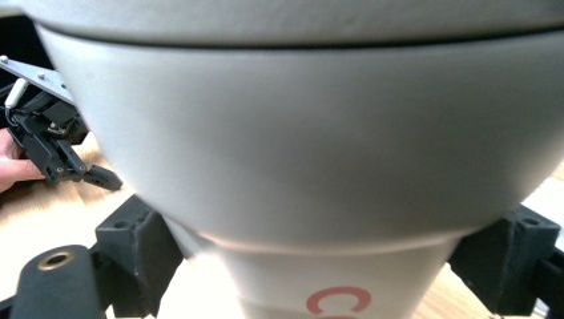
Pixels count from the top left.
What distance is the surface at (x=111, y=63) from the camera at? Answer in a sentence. The camera's distance to the surface at (x=111, y=63) comes out to 0.043 metres.
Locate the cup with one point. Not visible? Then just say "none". (x=299, y=133)
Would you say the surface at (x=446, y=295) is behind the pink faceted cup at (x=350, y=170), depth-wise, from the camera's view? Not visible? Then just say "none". none
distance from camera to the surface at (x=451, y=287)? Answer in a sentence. Along the camera's viewing axis, the surface at (x=451, y=287) is 0.234 metres out.
